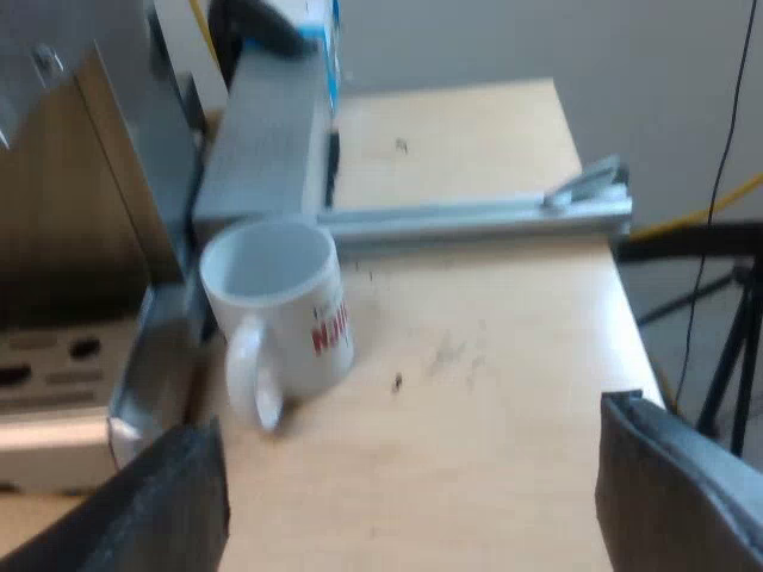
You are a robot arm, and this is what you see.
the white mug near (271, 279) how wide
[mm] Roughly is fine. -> 74
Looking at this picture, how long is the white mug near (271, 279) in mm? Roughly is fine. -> 115
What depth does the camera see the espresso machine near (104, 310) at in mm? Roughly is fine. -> 465
